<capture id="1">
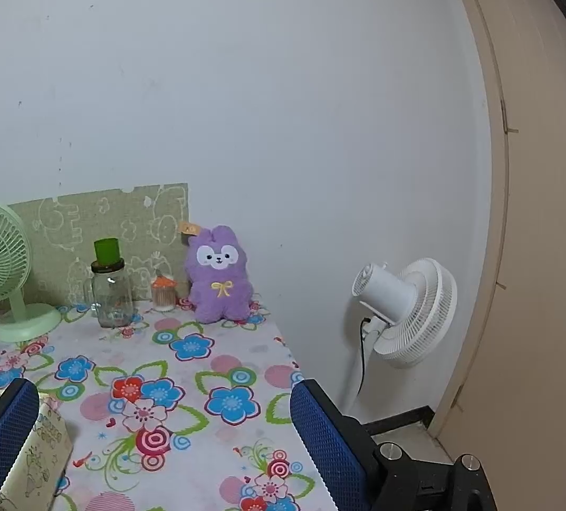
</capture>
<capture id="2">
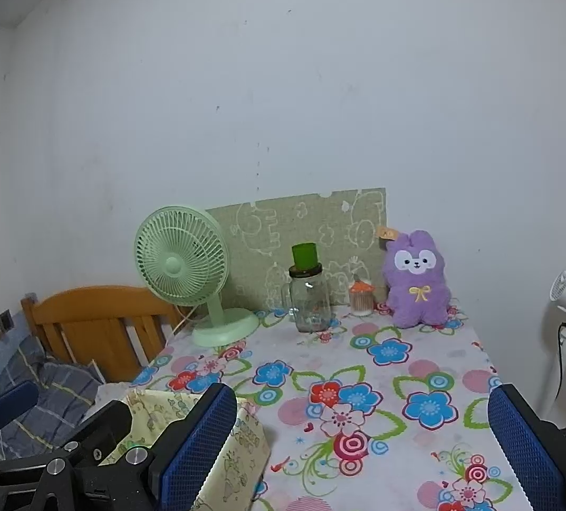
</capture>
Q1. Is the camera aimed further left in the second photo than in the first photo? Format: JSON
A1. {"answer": "yes"}

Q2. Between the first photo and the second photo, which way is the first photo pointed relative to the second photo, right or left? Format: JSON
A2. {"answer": "right"}

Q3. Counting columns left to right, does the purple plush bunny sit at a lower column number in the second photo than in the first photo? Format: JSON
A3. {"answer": "no"}

